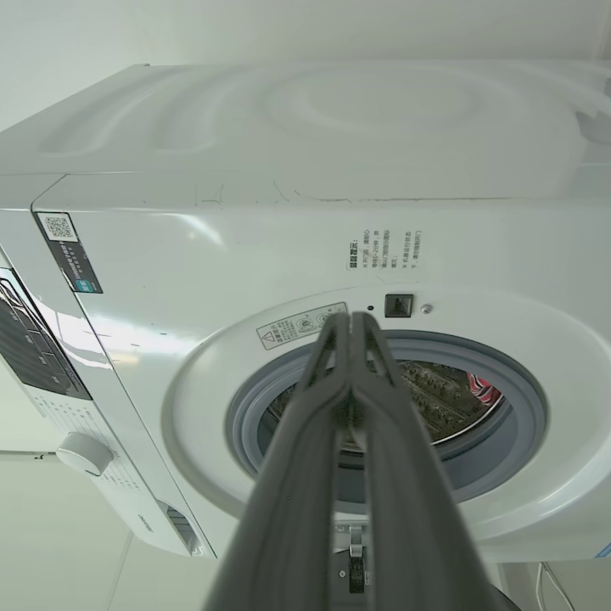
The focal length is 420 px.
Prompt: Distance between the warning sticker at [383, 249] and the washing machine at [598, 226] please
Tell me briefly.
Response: 14.2 centimetres or so.

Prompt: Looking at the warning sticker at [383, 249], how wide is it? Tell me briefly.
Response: Approximately 3.0 centimetres.

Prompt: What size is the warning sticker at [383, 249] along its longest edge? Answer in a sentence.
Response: It's 5.1 centimetres long.

